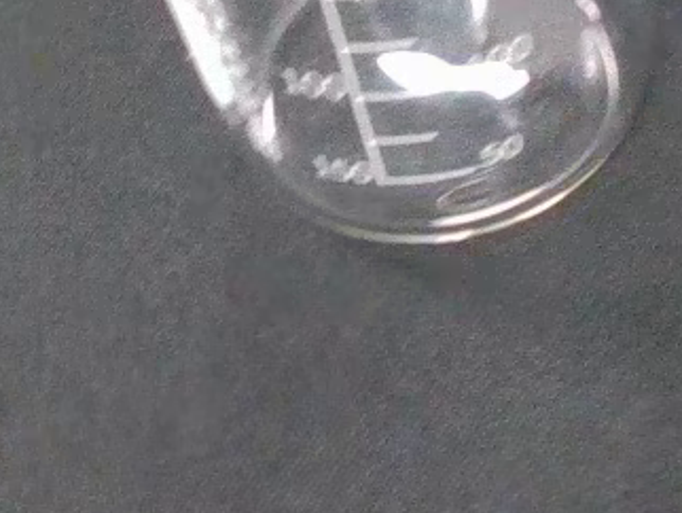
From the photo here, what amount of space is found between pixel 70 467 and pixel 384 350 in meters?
0.055

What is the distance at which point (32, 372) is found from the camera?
0.226m

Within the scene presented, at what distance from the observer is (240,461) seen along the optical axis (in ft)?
0.689

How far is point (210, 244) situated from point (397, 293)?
36 millimetres

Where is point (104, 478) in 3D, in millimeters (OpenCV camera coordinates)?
(-38, 36, 213)

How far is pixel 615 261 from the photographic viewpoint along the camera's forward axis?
0.210m

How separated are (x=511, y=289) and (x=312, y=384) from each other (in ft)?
0.119

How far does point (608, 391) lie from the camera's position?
201 mm

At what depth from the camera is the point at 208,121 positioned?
0.243m

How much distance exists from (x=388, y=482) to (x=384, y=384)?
1.6cm

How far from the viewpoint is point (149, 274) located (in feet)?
0.758

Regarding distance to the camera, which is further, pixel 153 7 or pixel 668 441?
pixel 153 7

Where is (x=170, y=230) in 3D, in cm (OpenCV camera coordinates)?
(-3.1, -0.5, 23.4)

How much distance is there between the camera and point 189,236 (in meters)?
0.233

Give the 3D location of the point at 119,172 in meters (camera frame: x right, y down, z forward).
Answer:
(-0.041, -0.016, 0.243)

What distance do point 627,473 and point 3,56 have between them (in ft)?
0.496

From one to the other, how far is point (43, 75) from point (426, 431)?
0.112 metres

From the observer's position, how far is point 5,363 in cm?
22.8

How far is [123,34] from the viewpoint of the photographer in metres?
0.260
